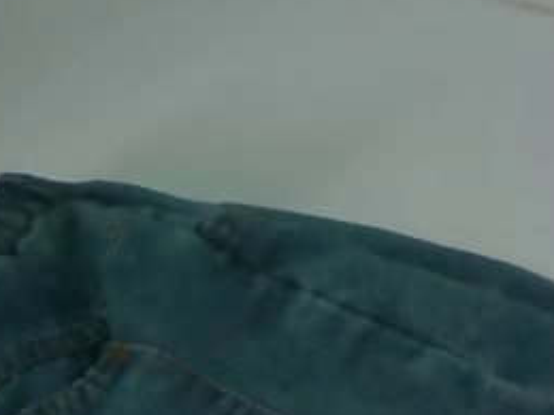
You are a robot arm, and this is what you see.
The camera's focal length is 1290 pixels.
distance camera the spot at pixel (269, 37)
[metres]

0.645

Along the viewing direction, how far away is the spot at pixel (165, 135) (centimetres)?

60.2

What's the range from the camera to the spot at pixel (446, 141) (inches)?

20.6

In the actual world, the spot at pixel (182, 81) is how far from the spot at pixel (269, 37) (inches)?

1.9

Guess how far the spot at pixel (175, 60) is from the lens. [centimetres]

66.0

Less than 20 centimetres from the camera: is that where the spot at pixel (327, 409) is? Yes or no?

No.

